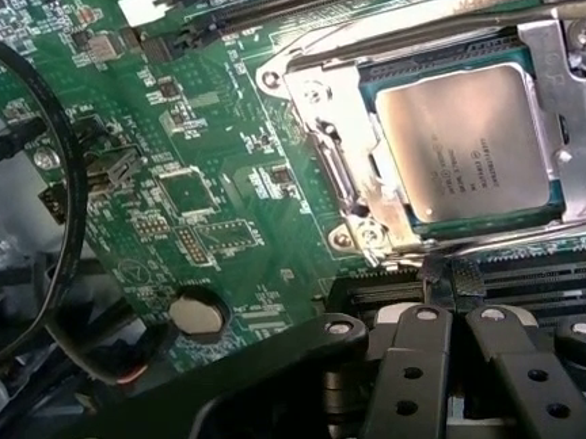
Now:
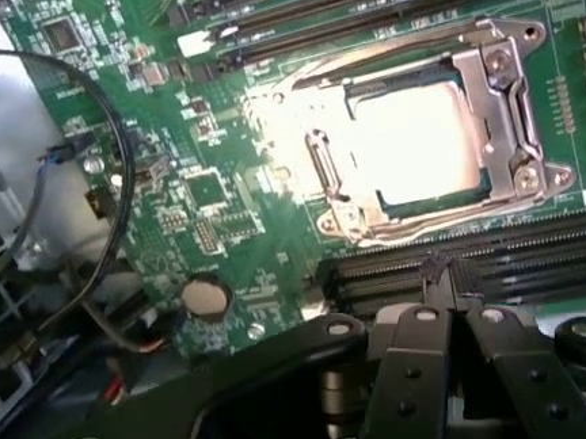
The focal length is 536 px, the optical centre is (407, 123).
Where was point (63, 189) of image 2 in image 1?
[24, 180]
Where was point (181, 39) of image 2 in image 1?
[123, 2]
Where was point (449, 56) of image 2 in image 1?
[513, 24]
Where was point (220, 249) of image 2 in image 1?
[210, 261]
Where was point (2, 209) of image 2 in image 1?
out of view
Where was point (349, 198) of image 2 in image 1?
[368, 210]
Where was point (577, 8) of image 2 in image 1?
out of view
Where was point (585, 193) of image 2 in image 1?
out of view
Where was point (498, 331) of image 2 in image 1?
on the gripper
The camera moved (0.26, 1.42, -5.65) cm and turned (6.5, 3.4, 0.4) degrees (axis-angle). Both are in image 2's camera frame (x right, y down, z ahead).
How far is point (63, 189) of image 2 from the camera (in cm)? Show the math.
Same point in image 1: (24, 180)
Lens distortion: too large to triangulate
Estimated depth: about 24.4 cm
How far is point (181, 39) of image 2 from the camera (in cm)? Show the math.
Same point in image 1: (123, 2)
Lens distortion: small
Corrected for the turn = (123, 2) rotated by (-6.5, -3.4, -0.4) degrees = (86, 64)
Parallax in x = 86 - 181 = -95 px
Pixels from centre = 86 - 407 = -321 px
Depth = (focal length * move right - pixels from centre * move ahead) / parallax = (536 * 0.26 - (-321) * (-5.65)) / (-95) = (139.36 - 1813.65) / (-95) = -1674.29 / (-95) = 17.6 cm
